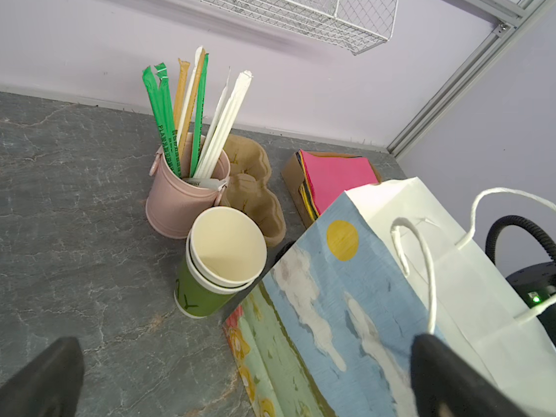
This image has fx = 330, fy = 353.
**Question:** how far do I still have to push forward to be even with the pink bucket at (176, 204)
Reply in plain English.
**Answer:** The fingertips would come level with the pink bucket after a forward move of 31.6 cm.

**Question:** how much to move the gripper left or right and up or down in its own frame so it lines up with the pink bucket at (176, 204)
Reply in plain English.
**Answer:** In the end effector's frame, pointing the fingers straight at the pink bucket at (176, 204) calls for a shift of 8.0 cm to the left and 15.1 cm down.

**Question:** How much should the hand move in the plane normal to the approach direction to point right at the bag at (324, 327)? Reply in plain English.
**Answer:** In the tool frame, pointing the fingers straight at the bag at (324, 327) calls for a shift of 7.5 cm to the right and 15.5 cm down.

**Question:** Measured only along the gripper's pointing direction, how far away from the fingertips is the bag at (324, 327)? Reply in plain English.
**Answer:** The approach depth from the fingertips to the bag is about 13.6 cm.

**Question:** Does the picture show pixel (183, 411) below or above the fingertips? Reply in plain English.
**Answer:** Pixel (183, 411) appears below the fingertips in the picture.

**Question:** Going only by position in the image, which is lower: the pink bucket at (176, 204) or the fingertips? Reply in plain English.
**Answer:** The fingertips are lower in the image.

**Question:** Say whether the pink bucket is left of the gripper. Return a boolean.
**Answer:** true

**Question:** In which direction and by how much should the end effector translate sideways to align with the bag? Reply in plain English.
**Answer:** The left/right gap between the gripper fingers and the bag measures 7.5 cm to the right.

